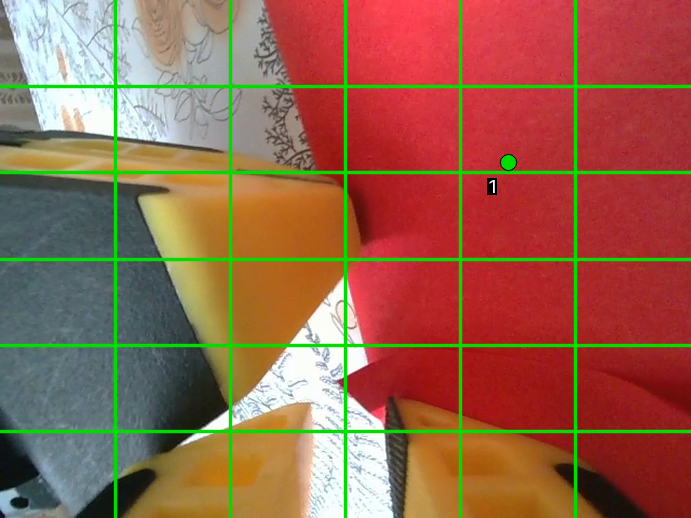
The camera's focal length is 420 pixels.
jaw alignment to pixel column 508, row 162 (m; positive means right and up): [0.022, 0.059]
